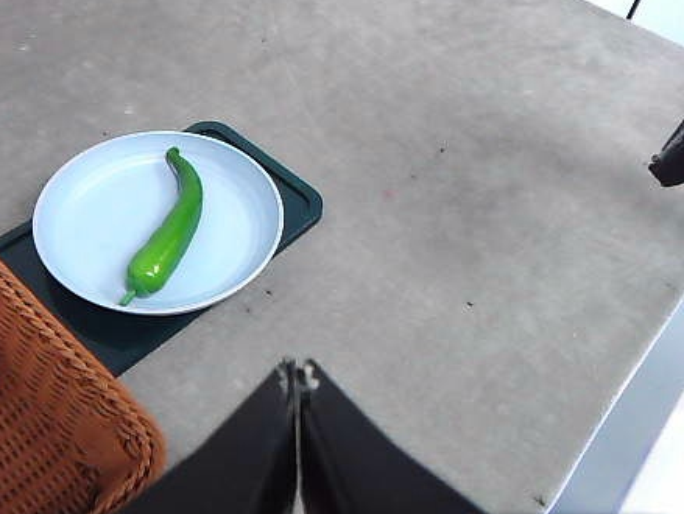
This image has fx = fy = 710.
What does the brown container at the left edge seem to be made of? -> Woven wicker or rattan-like material
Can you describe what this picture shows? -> A green pepper lies on a pale round plate over a dark tray, next to a brown woven basket on a grey surface, with a dark gripper at the bottom edge.
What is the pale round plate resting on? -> The plate is resting on a dark green tray.
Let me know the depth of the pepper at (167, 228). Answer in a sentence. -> The camera is 57.4 cm from the pepper at (167, 228).
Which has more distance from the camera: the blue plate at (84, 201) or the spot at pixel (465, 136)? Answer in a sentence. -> The spot at pixel (465, 136) sits farther back.
